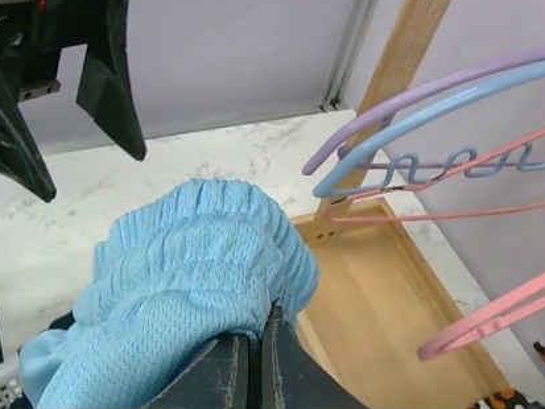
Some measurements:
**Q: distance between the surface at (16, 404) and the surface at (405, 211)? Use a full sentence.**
The surface at (405, 211) lies at a distance from the surface at (16, 404) of about 0.670 m.

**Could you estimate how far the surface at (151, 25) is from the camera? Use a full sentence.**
From the lens, the surface at (151, 25) is about 0.839 m away.

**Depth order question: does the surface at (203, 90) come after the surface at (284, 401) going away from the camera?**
yes

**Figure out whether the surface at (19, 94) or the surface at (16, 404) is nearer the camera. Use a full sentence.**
For the surface at (16, 404) versus the surface at (19, 94), closer to the camera is the surface at (19, 94).

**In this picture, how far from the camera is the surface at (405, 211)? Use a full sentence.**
The surface at (405, 211) has a depth from the camera of 0.914 m.

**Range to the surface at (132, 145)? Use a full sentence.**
Seen from the camera, the surface at (132, 145) lies at a depth of 0.399 m.

